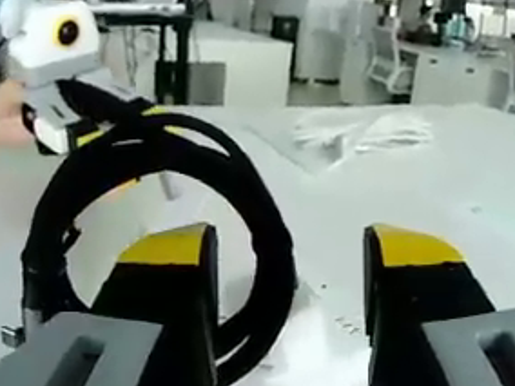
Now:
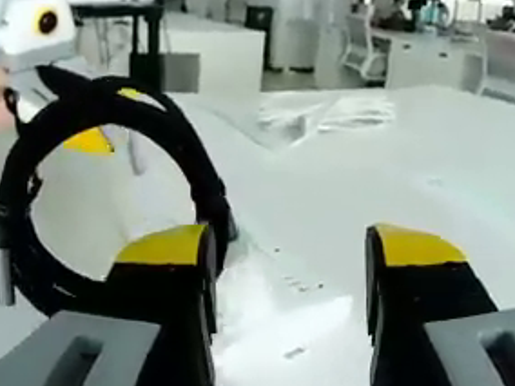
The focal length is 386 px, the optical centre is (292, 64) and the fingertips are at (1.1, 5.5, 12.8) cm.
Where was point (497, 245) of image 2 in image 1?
out of view
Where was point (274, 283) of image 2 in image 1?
[323, 322]
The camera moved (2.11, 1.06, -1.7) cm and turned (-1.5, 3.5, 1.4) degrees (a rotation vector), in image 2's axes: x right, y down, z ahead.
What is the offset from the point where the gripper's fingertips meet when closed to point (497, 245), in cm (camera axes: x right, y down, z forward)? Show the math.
In image 1: out of view, so can't triangulate
Estimated depth ≈ 28.7 cm
Right of the camera ≈ 18.7 cm
Down from the camera ≈ 16.5 cm
From the fingertips = (right, down, depth) - fingertips = (18.7, 16.5, 28.7) - (1.1, 5.5, 12.8) = (17.6, 11.0, 15.9) cm
If I closed now, would that point be between the fingertips? no
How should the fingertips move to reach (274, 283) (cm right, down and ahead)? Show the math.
In image 1: (323, 322)
Lens distortion: too large to triangulate
Estimated depth ≈ 23.4 cm
Right of the camera ≈ -1.3 cm
Down from the camera ≈ 15.1 cm
From the fingertips = (right, down, depth) - fingertips = (-1.3, 15.1, 23.4) - (1.1, 5.5, 12.8) = (-2.4, 9.6, 10.6) cm
If I closed now, would that point be between the fingertips? no
